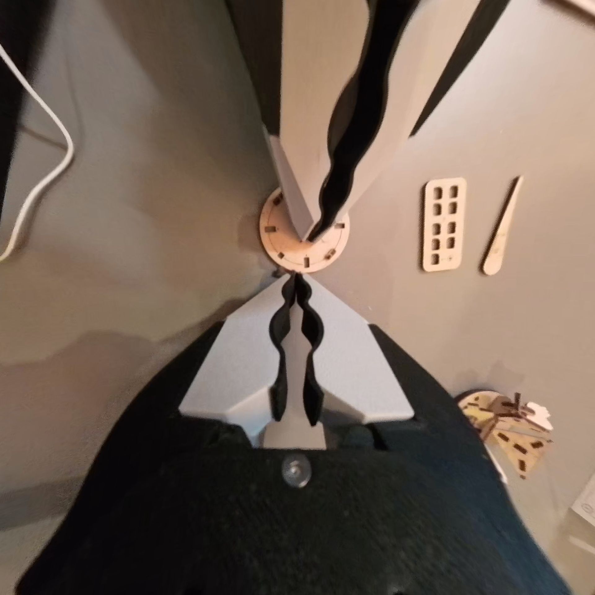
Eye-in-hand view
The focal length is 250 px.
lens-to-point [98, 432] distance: 17 centimetres
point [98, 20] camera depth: 12 centimetres
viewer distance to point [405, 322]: 17 centimetres
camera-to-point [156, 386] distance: 7 centimetres
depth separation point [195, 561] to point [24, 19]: 7 centimetres
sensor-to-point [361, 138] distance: 10 centimetres
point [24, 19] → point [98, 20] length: 3 centimetres
